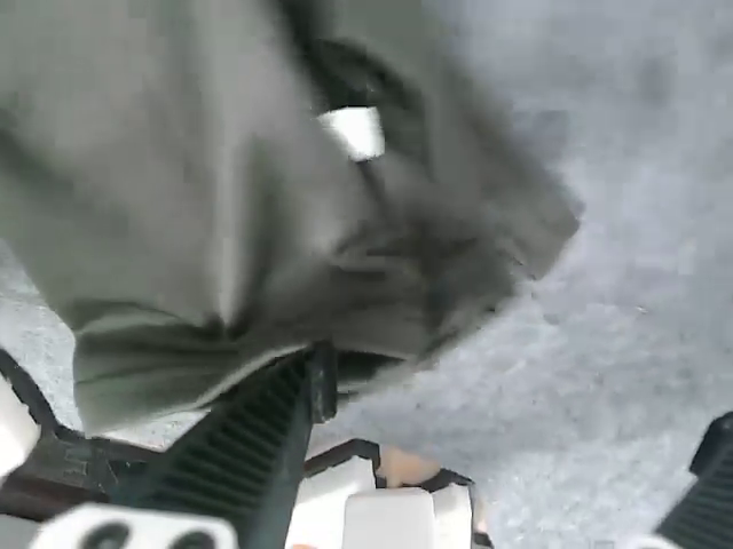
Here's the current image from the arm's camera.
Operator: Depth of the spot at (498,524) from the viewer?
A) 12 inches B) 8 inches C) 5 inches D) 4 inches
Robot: A)
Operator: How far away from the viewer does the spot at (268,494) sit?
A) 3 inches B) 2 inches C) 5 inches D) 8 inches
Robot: A)
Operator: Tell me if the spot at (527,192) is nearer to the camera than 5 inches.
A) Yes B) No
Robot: B)
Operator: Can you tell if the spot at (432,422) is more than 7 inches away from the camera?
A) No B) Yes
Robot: B)
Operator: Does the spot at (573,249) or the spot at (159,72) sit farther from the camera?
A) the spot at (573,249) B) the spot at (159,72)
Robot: A)
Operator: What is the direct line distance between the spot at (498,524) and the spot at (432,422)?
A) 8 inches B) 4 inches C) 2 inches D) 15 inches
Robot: B)
